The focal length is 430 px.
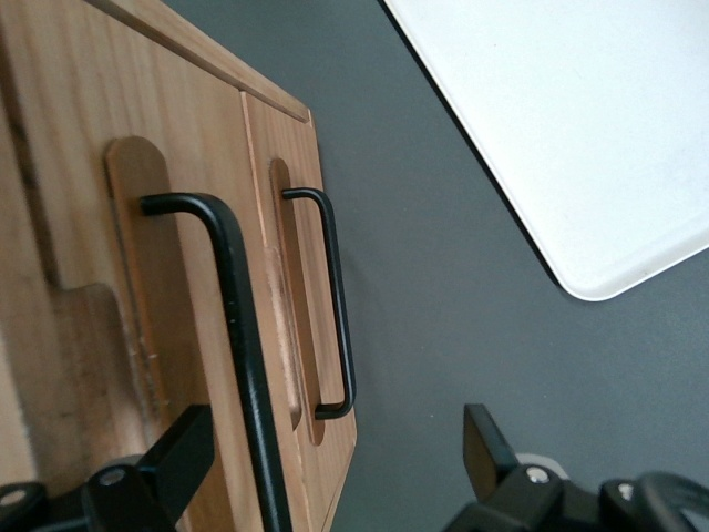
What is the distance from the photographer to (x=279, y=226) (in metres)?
0.284

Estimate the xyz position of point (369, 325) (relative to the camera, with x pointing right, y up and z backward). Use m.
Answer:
(0.010, -0.060, -0.438)

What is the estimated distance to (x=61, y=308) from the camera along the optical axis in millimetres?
117

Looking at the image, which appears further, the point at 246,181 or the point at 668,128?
the point at 668,128

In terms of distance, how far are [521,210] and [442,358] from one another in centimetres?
16.3

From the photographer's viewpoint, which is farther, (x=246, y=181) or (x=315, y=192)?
(x=315, y=192)

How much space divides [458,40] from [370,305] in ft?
0.845

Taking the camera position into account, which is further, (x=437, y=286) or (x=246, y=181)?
(x=437, y=286)

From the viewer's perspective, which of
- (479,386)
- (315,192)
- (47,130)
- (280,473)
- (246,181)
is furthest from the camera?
(479,386)

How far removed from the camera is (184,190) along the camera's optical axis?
18.2 cm

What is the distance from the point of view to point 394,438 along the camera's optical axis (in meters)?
0.456

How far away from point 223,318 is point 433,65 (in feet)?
0.990

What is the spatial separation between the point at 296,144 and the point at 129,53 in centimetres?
19.1

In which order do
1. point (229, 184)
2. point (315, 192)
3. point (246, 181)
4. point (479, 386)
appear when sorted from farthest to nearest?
1. point (479, 386)
2. point (315, 192)
3. point (246, 181)
4. point (229, 184)

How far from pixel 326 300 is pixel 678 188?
320 mm

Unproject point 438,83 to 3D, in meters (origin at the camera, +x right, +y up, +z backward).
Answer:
(0.071, 0.165, -0.382)

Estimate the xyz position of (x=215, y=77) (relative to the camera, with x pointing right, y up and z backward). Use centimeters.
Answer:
(-7.6, 10.0, -22.4)

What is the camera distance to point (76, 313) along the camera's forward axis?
0.400 ft

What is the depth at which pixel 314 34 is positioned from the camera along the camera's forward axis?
15.51 inches

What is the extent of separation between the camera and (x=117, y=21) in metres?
0.153

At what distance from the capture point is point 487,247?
0.403 m

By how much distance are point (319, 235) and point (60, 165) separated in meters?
0.248

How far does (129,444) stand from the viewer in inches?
5.37
